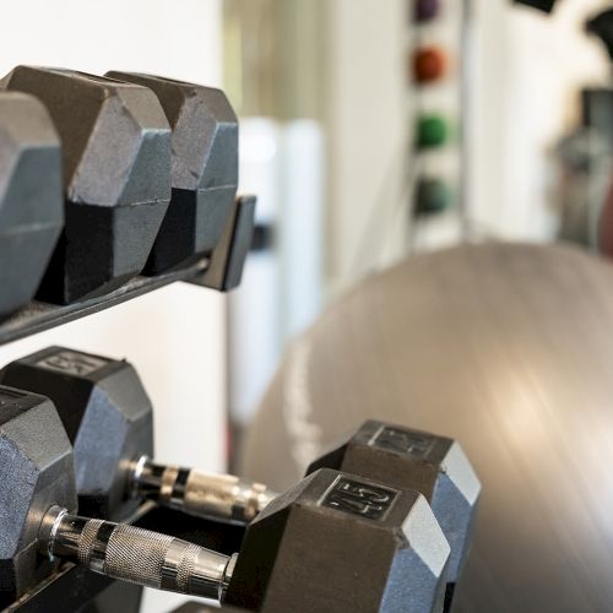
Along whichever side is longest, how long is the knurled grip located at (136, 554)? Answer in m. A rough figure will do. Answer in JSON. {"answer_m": 0.12}
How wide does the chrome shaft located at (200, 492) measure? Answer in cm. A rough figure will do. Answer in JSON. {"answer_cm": 3}
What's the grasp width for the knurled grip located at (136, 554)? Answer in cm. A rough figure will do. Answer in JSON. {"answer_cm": 3}
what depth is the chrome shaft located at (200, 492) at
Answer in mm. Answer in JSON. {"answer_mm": 1066}
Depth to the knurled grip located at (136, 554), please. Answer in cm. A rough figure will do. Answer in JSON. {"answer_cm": 91}
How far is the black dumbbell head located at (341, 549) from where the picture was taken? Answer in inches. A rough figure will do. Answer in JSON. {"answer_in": 34}
